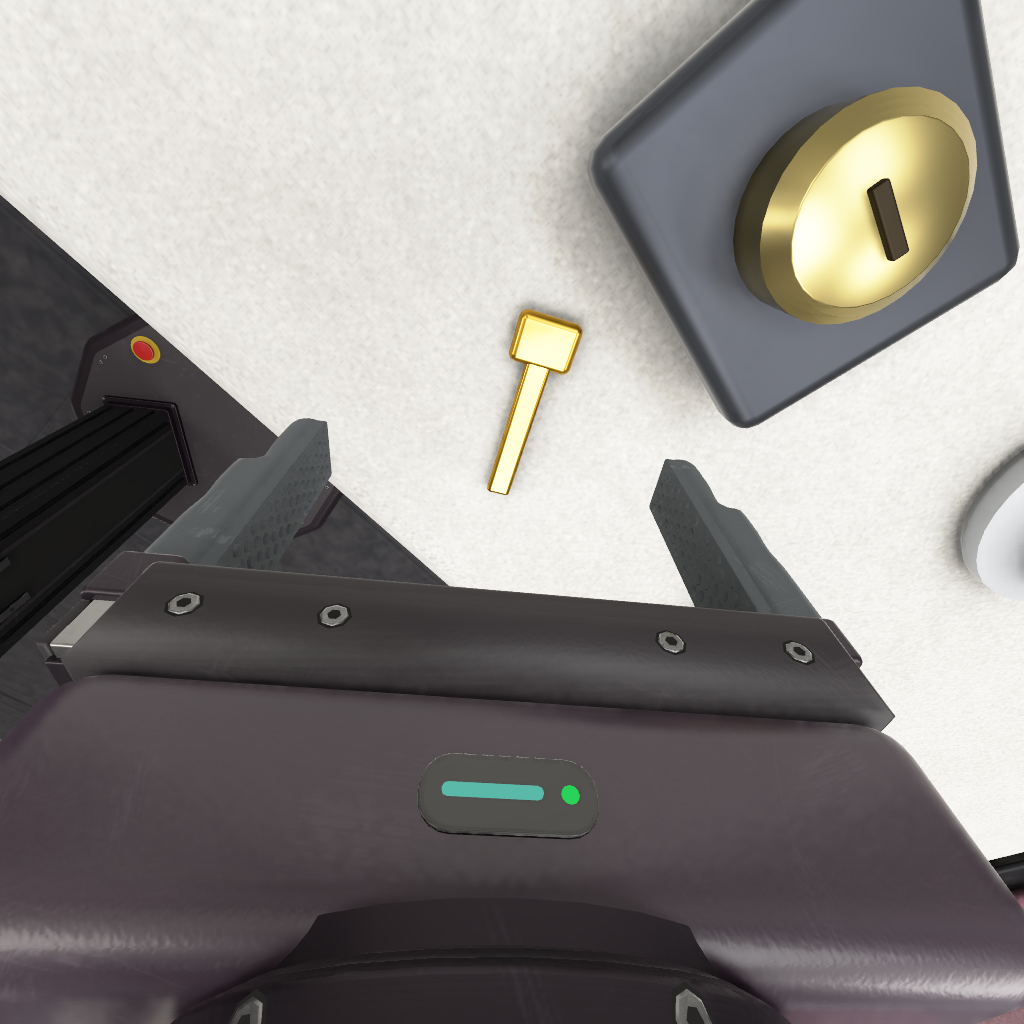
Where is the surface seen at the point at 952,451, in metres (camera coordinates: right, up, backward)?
(0.298, 0.041, -0.326)

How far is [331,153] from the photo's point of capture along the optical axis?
23.2cm

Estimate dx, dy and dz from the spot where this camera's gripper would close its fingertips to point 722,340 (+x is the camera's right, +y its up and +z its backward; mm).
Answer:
(106, 67, -69)

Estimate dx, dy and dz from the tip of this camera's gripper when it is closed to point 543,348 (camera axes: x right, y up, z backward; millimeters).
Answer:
(23, 78, -112)

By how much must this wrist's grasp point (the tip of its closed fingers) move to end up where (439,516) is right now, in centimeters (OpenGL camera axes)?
(-4.8, -1.9, -18.7)

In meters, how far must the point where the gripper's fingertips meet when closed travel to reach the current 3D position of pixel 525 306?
0.148

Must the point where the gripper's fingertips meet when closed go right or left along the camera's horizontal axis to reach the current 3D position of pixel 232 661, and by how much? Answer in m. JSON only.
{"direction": "left", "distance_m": 0.031}

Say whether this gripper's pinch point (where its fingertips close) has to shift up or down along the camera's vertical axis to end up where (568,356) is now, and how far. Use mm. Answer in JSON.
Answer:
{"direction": "up", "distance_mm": 74}

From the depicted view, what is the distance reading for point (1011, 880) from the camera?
1.327m

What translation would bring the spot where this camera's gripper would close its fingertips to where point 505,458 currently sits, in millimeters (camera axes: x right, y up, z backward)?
(1, 19, -152)

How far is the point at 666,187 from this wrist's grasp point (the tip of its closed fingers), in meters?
0.140

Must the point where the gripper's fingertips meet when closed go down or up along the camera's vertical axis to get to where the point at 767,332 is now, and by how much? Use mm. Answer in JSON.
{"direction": "up", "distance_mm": 70}

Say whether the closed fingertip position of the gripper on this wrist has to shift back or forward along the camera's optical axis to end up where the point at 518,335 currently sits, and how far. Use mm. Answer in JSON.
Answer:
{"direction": "forward", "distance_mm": 108}

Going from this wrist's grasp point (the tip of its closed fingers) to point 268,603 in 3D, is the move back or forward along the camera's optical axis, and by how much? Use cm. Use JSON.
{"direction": "back", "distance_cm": 9.3}

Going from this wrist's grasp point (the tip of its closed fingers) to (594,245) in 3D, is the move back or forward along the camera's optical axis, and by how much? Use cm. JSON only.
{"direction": "forward", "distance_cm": 9.2}

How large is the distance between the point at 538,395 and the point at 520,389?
0.012 metres

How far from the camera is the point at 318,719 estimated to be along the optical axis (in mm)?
55

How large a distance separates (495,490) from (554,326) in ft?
0.369

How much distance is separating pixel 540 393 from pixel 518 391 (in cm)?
1.3

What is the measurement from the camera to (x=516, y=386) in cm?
29.7
